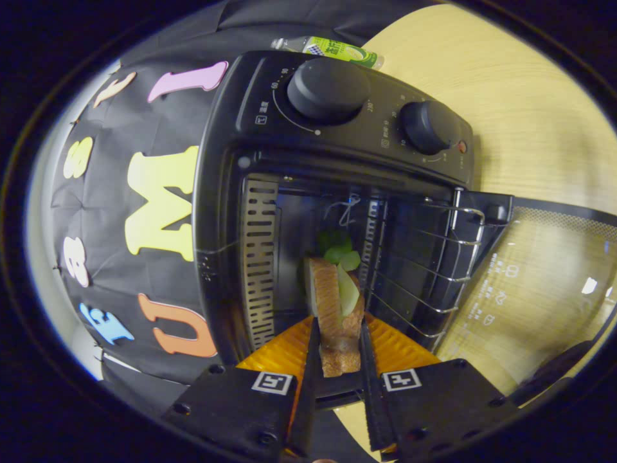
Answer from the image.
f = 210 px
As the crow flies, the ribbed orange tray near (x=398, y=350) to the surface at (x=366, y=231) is fifteen centimetres.
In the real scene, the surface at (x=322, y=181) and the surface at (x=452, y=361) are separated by eleven centimetres, point to point.
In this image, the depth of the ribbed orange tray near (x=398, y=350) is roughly eight centimetres.
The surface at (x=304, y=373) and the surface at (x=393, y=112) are fifteen centimetres apart.
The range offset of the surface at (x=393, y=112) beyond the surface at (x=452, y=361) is three centimetres.
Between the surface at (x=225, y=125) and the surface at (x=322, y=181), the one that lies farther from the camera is the surface at (x=322, y=181).
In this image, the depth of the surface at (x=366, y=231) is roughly twenty-one centimetres.
